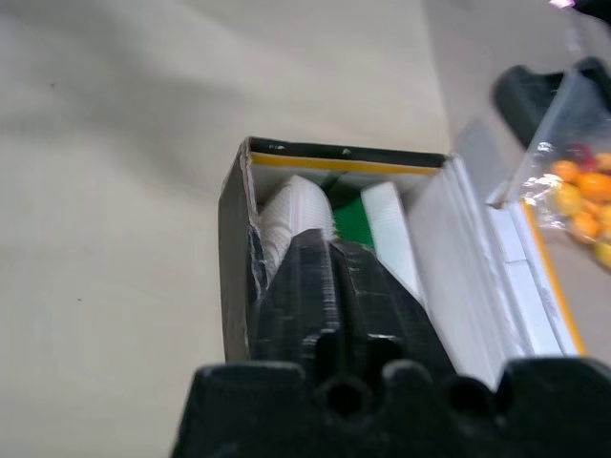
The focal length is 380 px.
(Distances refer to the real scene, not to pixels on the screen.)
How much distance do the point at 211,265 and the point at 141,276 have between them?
3.5 cm

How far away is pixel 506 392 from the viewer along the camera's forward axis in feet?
0.19

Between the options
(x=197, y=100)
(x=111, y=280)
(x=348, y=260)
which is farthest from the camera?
(x=197, y=100)

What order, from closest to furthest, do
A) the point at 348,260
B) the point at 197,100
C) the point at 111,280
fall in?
the point at 348,260 → the point at 111,280 → the point at 197,100

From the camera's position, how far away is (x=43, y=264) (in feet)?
0.57

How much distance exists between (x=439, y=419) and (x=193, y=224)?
0.589ft

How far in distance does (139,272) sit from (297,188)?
0.296 feet

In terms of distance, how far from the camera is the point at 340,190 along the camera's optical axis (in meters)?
0.21

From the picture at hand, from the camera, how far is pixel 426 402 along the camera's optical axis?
0.181 ft

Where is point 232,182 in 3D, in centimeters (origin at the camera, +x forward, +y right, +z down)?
(18.5, -3.4, -2.3)

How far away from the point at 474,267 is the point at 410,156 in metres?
0.07

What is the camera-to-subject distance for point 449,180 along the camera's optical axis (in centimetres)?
21.4

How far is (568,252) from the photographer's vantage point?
0.34 meters

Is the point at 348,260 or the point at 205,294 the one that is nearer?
the point at 348,260

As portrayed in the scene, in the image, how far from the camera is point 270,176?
18.4cm

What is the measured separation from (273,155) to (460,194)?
0.357 ft

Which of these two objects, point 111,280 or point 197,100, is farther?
point 197,100

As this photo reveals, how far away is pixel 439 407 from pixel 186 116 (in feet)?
0.76

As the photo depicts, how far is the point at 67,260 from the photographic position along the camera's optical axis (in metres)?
0.18

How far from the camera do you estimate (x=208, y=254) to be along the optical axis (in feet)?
0.68

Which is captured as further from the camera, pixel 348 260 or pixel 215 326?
pixel 215 326

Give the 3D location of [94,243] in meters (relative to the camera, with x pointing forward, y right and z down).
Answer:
(0.188, -0.104, 0.008)

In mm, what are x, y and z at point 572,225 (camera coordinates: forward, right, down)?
(331, 241, -3)
